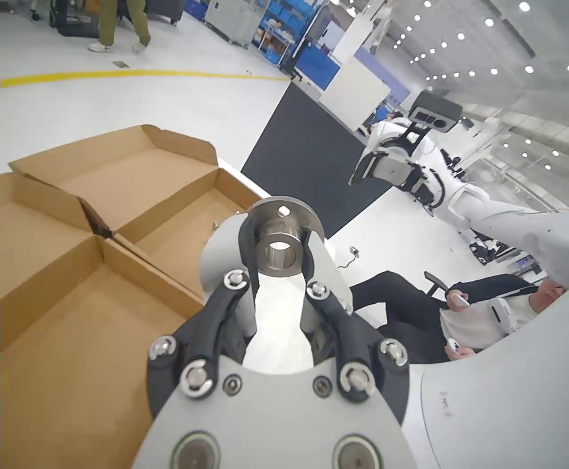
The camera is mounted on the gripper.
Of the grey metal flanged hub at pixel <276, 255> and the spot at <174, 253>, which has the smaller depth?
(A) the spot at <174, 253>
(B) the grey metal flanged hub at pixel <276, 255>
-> (B)
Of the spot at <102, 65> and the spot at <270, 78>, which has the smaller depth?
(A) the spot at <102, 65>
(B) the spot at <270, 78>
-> (A)
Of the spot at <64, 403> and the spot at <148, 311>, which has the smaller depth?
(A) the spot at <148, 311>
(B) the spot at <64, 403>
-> (B)
